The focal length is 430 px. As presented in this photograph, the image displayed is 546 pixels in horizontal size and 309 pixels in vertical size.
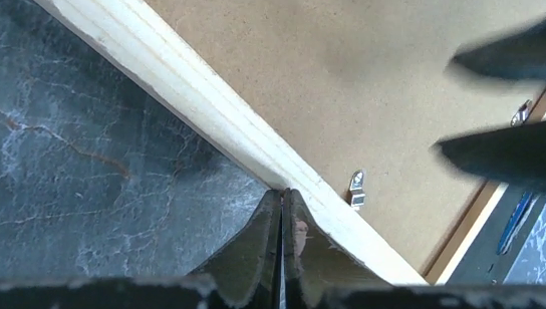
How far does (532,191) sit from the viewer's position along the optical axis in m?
0.125

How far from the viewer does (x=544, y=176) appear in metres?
0.123

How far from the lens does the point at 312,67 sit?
0.149 metres

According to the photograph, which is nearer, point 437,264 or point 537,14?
point 537,14

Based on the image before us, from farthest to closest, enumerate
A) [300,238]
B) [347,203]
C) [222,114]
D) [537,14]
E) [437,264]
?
1. [437,264]
2. [537,14]
3. [347,203]
4. [222,114]
5. [300,238]

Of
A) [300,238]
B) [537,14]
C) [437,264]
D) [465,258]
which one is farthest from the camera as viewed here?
[465,258]

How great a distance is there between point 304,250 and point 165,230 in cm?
7.2

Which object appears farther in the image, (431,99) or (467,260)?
(467,260)

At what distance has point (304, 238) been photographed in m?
0.099

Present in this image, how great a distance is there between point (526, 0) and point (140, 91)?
0.206 metres

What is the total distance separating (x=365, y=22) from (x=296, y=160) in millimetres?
57

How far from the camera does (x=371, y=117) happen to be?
0.179m

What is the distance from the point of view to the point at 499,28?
0.214 metres

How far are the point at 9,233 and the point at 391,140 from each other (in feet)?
0.485

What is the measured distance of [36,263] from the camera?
0.411 feet

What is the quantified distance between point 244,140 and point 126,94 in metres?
0.036

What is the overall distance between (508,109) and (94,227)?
9.27 inches

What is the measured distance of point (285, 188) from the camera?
0.485 feet

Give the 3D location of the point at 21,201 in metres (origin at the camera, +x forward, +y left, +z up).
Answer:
(0.117, 0.067, -0.012)

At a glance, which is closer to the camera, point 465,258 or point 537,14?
point 537,14

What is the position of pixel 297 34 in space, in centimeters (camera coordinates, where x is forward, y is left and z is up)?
(14.0, -0.8, 3.9)

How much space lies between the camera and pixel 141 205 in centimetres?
13.9

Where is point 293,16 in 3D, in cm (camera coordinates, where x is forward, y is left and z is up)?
(13.6, -0.7, 4.4)
